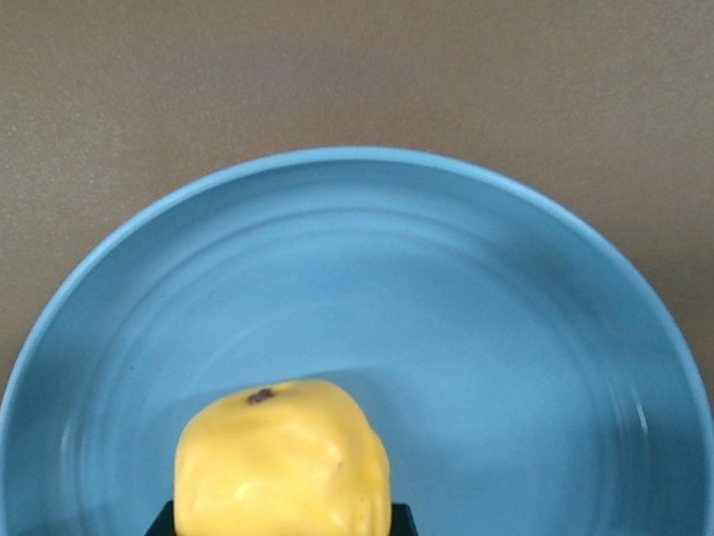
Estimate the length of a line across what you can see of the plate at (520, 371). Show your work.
Actual size ≈ 17.9 cm
Edge pixels: (22, 352), (713, 427)
Apparent size = sqrt((713 - 22)^2 + (427 - 352)^2) = 695 px
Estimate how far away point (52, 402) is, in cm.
15.7
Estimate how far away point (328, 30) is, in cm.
15.3
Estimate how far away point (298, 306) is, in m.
0.163
